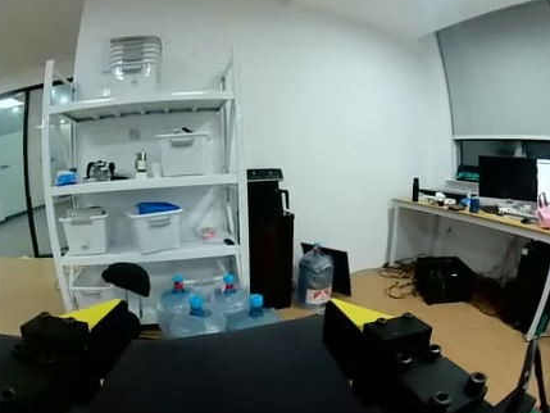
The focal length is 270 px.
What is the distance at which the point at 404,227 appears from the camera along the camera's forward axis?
258.1cm

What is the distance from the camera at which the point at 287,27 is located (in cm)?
189.3

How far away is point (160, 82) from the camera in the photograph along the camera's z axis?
1.67m

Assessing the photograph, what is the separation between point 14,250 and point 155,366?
3.87 meters

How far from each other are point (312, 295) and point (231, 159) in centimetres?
111.0

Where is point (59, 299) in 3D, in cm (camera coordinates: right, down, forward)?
(-182.0, 82.5, 168.6)

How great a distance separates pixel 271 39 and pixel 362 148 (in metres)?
1.18

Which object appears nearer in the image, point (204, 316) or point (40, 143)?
point (204, 316)

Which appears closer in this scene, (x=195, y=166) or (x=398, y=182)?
(x=195, y=166)

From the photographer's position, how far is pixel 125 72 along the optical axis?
124.1 cm

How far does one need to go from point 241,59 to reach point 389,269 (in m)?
2.31

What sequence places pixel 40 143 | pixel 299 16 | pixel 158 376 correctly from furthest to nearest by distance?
pixel 40 143 > pixel 299 16 > pixel 158 376

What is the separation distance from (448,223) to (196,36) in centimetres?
294.2

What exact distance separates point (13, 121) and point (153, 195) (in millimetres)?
2677

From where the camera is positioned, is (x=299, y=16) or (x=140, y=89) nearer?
(x=140, y=89)

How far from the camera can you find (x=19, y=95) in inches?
81.46

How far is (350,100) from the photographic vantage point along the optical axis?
7.042 ft

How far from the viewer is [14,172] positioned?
223.6cm

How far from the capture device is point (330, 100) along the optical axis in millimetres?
2093

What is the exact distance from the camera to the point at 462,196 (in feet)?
6.60

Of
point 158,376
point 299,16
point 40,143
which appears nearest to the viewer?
point 158,376

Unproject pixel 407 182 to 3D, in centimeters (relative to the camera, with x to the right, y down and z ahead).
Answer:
(131.5, -22.9, 245.1)

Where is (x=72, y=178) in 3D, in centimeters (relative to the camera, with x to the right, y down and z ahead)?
(-109.6, -15.5, 117.4)
